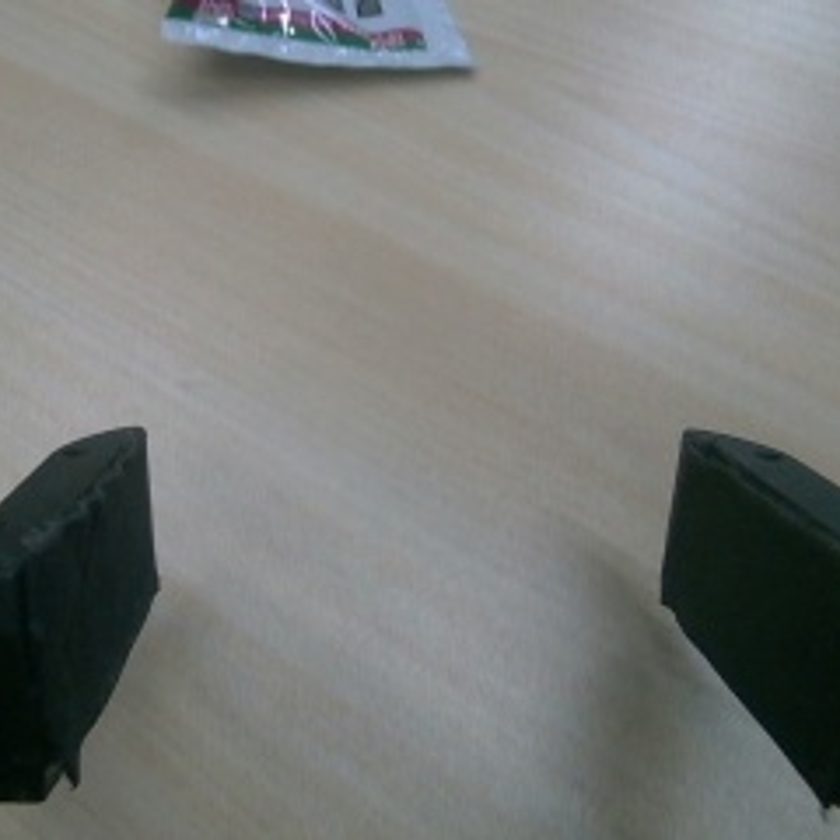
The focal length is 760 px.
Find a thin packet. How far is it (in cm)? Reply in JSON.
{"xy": [320, 36], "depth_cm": 17.0}
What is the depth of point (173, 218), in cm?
15.0
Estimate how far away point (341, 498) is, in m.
0.119
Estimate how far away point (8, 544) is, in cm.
6.5
